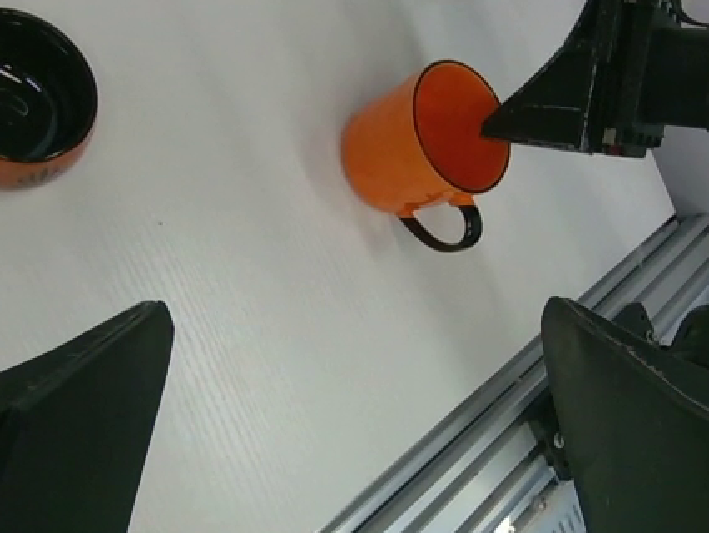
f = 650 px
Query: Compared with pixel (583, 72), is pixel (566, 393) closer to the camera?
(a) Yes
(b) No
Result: (a)
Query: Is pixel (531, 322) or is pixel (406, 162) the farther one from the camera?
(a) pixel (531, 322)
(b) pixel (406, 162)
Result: (a)
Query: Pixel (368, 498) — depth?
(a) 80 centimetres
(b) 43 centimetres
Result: (b)
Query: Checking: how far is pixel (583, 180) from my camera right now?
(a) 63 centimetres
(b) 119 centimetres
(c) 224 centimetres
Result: (a)
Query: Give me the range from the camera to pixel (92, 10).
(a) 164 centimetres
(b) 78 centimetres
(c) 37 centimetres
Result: (c)
